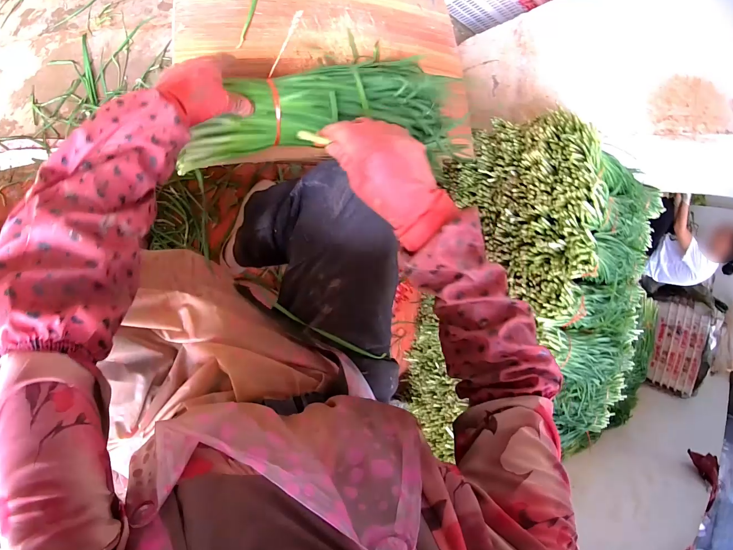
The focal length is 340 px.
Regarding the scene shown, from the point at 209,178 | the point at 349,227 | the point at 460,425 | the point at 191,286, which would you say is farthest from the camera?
the point at 209,178

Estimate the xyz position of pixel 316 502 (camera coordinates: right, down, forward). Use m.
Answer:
(-0.022, 0.128, 0.161)

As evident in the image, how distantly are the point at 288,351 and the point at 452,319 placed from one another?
18.6cm

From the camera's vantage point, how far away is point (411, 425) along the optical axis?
11.44 inches

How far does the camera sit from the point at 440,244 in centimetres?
29.1

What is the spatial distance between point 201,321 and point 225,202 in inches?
16.75

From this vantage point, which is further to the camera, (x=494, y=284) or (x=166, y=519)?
(x=494, y=284)

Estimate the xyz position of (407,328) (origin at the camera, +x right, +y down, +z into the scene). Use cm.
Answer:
(12.2, 15.4, 97.8)

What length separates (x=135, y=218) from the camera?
226 millimetres

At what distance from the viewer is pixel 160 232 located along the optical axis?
62.7cm

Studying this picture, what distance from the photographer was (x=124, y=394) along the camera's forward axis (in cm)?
29.9

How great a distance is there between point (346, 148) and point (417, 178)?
2.82 inches

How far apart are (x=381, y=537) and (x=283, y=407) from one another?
0.19 m

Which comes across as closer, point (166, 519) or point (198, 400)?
point (166, 519)

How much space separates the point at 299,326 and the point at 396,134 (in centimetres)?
27.6

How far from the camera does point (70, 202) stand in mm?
178

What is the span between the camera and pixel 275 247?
0.50 m

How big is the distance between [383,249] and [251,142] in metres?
0.21

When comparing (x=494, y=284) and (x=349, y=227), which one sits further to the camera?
(x=349, y=227)

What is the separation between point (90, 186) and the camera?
0.609ft

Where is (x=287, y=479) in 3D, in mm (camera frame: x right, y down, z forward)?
(-39, 117, 166)

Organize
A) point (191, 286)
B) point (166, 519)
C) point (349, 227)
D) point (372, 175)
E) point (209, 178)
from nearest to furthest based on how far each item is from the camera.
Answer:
point (166, 519) → point (372, 175) → point (349, 227) → point (191, 286) → point (209, 178)

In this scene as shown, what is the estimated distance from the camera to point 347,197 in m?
0.39
